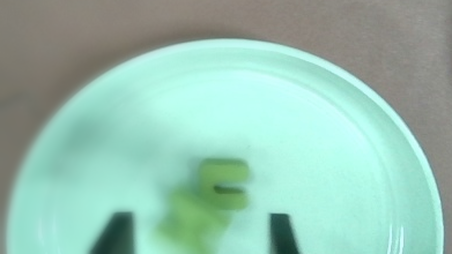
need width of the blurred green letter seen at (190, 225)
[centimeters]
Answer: 2.9 cm
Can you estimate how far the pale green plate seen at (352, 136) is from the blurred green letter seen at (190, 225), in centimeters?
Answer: 8.6 cm
